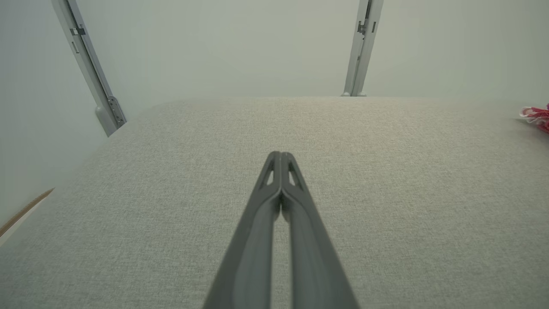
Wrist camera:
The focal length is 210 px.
Work out how far the spot at pixel (48,57) is from the camera's viewpoint. (in meters) Leave out the unit.

0.546

Depth reading at the spot at pixel (237,171), in meters? Leave out the unit.

0.279

What distance separates the spot at pixel (66,241) from the camera, in meters? Leave out the unit.

0.210

Guess how far the spot at pixel (307,125) is from the lens. (in meters) Leave out the unit.

0.370

Am I right that the spot at pixel (55,36) is closer to the camera than the spot at pixel (506,236), or not?

No.

Between the spot at pixel (307,125) and the spot at pixel (337,115), how far is it, in meters? Leave out the unit.

0.074

What's the distance to the spot at pixel (337,115) from the camera position, in meters? Leave out the unit.

0.402

